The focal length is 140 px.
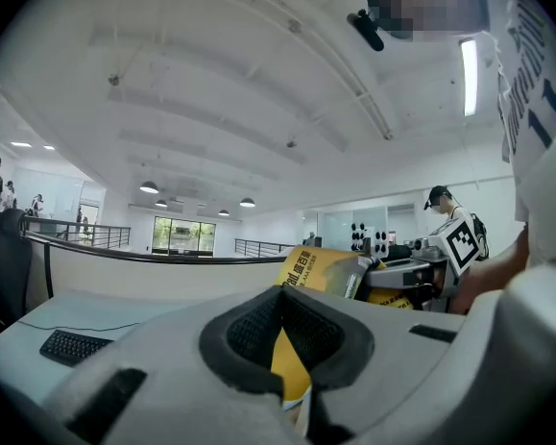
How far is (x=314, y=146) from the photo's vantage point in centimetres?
374.5

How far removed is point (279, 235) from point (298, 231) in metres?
0.82

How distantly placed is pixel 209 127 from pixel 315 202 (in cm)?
359.3

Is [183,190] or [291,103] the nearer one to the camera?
[291,103]

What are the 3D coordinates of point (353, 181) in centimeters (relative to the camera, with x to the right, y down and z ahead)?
(193.2, -103.9, 333.2)

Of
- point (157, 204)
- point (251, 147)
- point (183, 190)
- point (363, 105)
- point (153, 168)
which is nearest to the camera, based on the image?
point (363, 105)

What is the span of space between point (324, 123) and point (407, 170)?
2.11m

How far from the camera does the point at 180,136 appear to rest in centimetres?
328.7

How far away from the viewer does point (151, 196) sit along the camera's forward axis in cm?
551.7

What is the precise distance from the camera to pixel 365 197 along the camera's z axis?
304.6 cm

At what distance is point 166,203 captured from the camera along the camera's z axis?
5.95 metres

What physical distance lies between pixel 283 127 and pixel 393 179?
9.269ft

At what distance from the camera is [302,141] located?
3.62 metres

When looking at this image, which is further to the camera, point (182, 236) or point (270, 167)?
point (182, 236)

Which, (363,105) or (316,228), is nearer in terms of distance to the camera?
(363,105)

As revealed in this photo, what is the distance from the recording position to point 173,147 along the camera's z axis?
3541 mm

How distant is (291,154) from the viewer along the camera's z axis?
4.24 meters

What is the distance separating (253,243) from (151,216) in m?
5.34

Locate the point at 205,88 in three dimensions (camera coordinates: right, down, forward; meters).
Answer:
(-1.413, -2.578, 1.984)

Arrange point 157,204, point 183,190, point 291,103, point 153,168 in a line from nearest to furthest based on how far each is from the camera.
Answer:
point 291,103 < point 153,168 < point 157,204 < point 183,190

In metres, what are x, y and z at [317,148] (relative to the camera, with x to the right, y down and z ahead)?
(1.152, -2.155, 3.827)

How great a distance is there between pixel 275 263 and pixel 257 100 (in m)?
3.08

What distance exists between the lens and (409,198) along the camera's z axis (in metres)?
3.44
